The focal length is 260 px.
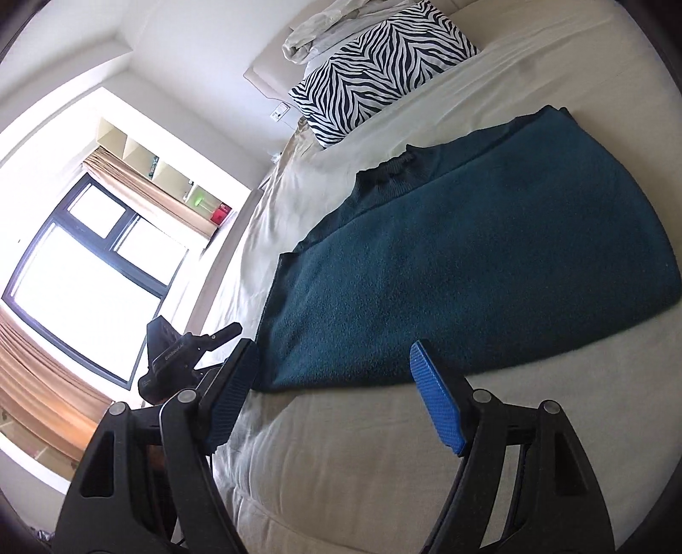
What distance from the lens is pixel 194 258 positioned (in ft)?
8.46

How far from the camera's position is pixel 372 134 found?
0.55 metres

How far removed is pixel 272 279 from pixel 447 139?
0.40 m

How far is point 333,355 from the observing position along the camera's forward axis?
271mm

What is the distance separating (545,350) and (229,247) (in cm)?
184.0

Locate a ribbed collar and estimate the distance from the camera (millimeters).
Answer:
[391, 171], 368 millimeters

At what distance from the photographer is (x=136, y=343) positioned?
209.2 cm

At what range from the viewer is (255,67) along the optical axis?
1.41m

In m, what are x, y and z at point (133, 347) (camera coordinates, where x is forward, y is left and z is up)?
(2.061, 1.990, -0.682)

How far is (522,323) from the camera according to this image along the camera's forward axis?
142 millimetres

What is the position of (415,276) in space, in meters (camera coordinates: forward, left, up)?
(0.241, -0.078, 0.003)

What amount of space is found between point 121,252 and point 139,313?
0.69 m

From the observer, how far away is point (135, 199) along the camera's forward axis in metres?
2.16

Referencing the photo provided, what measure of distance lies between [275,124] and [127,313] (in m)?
2.31

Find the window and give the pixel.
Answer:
[85,273]

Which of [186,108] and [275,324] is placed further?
[186,108]

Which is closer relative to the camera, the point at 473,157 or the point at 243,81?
the point at 473,157

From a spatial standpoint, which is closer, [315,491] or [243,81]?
[315,491]

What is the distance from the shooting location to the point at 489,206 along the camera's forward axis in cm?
20.5
